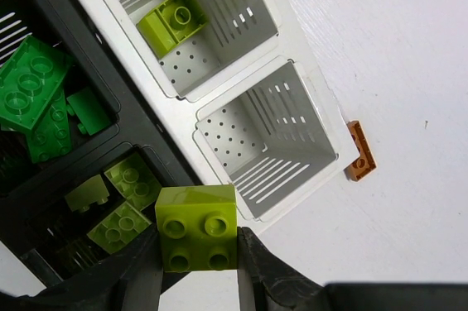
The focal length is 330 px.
Keeping the lime-and-green lego at (195, 216) visible while masking the dark green lego at (16, 98), from which side of the image should a card slide in: right or left?
Answer:
left
Which side of the dark green lego at (16, 98) is the inner side, facing the lime-and-green lego at (195, 216), in the image, left or right?
Answer:
right
